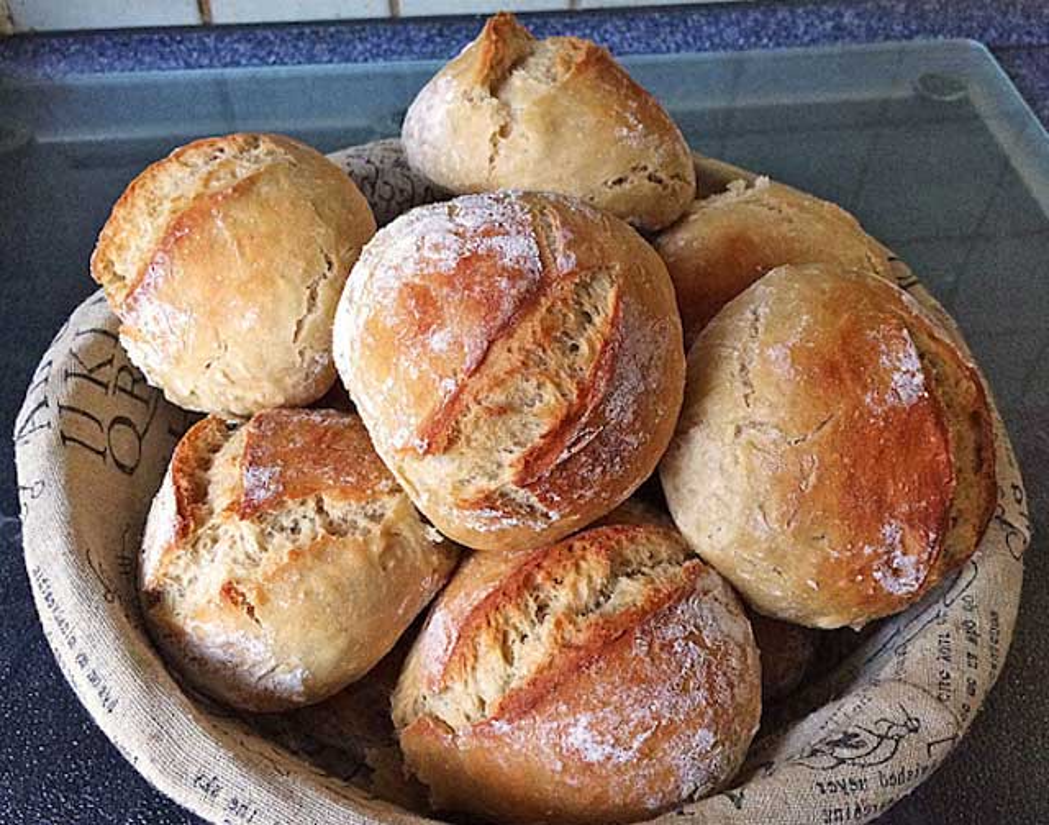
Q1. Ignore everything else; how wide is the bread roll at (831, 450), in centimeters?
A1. about 9.4 cm

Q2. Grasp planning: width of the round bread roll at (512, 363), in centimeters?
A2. about 8.7 cm

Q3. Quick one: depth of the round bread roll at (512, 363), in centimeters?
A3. about 39.9 cm

